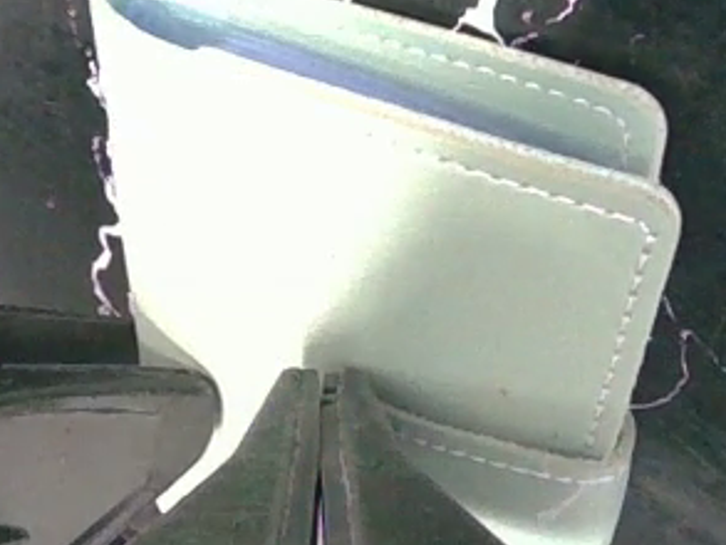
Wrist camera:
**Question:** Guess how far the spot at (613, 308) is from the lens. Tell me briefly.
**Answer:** That's 12.2 centimetres.

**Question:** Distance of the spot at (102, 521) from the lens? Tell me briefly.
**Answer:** 16.1 centimetres from the camera.

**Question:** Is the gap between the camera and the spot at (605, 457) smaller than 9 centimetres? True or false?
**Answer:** False

